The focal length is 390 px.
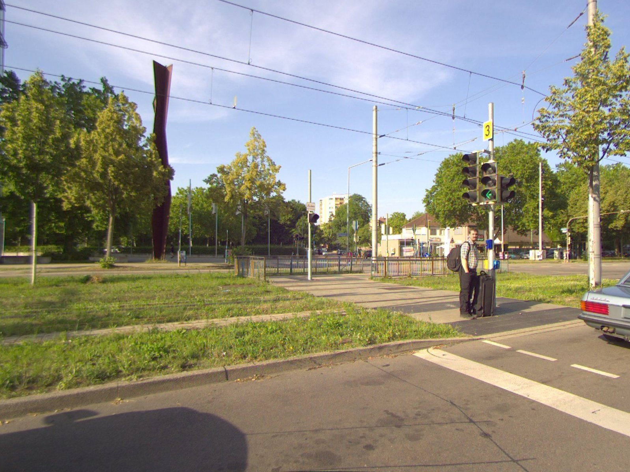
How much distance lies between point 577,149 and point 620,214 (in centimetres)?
5267

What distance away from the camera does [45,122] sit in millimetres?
13297

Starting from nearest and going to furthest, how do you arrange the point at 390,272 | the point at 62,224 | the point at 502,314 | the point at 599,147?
the point at 502,314 → the point at 599,147 → the point at 390,272 → the point at 62,224

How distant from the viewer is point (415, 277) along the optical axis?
16094 millimetres

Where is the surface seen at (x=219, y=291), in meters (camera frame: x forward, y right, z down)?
(11.01, -2.66, 1.51)

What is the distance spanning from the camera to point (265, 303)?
905 cm

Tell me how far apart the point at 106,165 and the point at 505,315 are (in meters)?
24.2

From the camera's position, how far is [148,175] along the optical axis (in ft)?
88.2

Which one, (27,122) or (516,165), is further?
(516,165)

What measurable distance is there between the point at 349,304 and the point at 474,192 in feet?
11.8

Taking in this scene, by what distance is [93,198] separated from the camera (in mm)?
29482

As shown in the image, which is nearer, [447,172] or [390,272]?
[390,272]

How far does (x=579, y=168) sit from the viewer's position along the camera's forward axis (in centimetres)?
1008

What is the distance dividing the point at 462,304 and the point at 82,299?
8.55m

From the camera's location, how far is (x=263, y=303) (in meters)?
9.08

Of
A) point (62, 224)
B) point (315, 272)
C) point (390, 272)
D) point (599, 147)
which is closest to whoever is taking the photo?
point (599, 147)

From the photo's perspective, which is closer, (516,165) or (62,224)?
(62,224)

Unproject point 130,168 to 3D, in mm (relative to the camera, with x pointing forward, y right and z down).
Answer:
(25717, -11918, -4214)

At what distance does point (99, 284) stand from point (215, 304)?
6.07 metres

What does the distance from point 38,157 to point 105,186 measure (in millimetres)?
16320

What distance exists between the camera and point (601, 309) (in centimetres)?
497

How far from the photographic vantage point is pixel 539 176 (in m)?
51.4

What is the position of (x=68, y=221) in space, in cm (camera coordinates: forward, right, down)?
(3453, -2130, -122)
